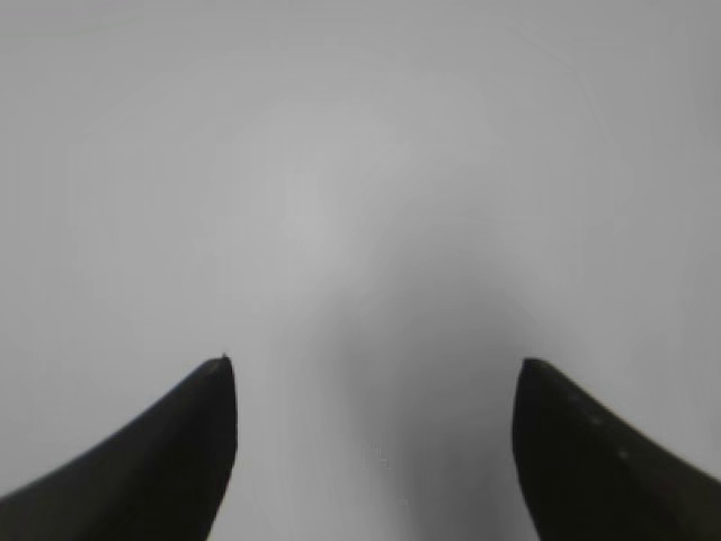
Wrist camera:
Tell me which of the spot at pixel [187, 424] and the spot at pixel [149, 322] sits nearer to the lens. The spot at pixel [187, 424].
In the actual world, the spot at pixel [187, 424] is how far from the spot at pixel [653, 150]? 0.298 m.
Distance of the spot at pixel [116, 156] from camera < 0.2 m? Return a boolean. False
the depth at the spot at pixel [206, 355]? 0.292 m.
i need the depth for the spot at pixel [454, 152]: 0.302 m.
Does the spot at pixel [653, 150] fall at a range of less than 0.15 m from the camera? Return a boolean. False
